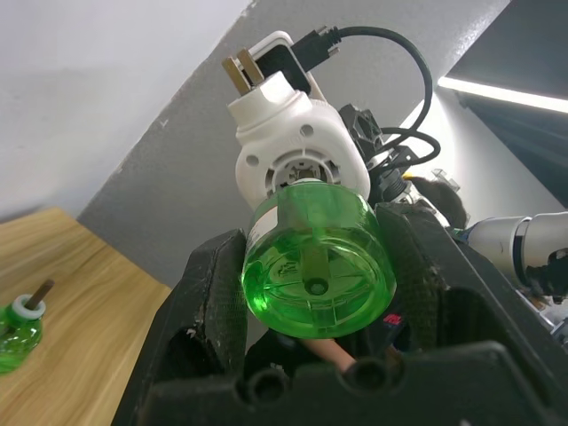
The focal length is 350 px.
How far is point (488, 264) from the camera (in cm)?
6.8
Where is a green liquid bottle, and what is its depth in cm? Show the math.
Position in the image: (20, 323)
Edge pixels: (22, 295), (22, 362)
Span in pixels = 362 − 295 = 67 px
Physical span ≈ 5.2 cm
Distance = focal length × physical span / span in pixels = 350 × 5.2 / 67 = 27.2 cm
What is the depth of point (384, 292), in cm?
9.8
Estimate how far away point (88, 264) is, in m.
0.428
